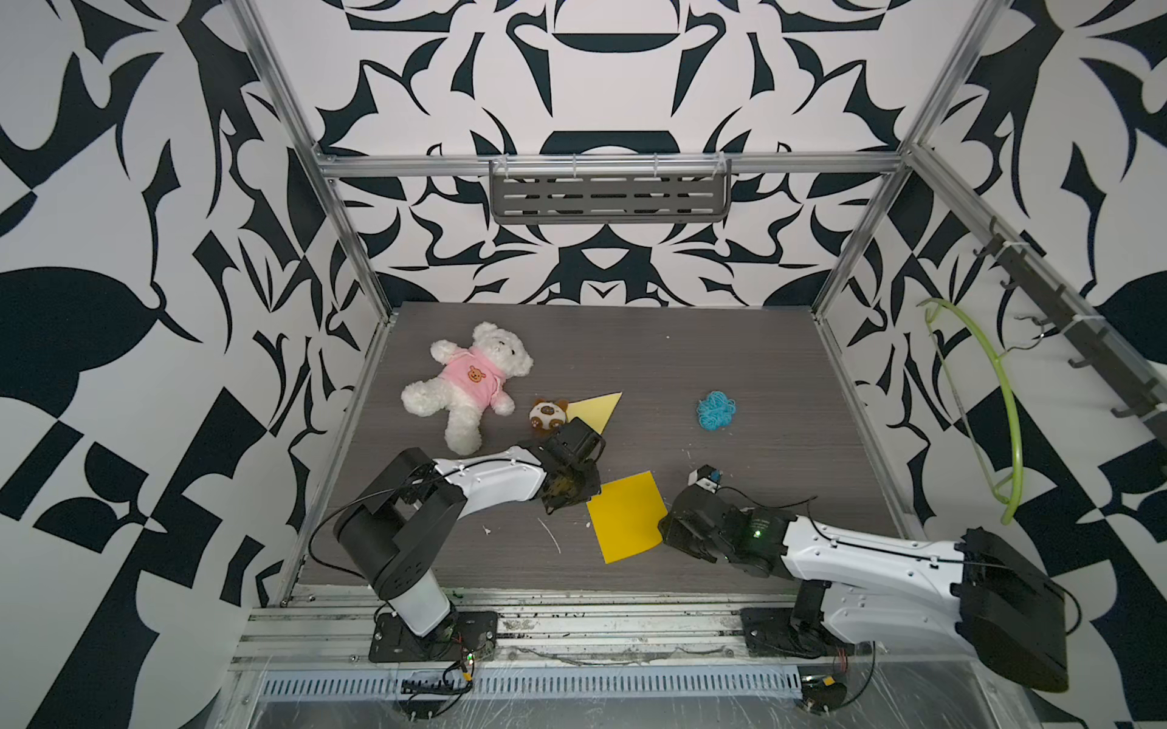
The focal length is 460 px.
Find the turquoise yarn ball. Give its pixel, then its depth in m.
(715, 412), 0.999 m
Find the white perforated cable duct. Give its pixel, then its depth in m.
(577, 681), 0.717 m
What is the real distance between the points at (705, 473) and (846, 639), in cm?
28.9
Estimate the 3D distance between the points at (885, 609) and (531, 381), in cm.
76.2
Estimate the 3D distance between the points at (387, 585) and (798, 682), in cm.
66.1
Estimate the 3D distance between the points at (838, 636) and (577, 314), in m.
0.876
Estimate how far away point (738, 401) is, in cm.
103.7
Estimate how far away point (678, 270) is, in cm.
118.2
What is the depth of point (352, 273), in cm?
112.0
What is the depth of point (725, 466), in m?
0.954
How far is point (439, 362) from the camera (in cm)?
98.3
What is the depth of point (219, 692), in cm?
70.6
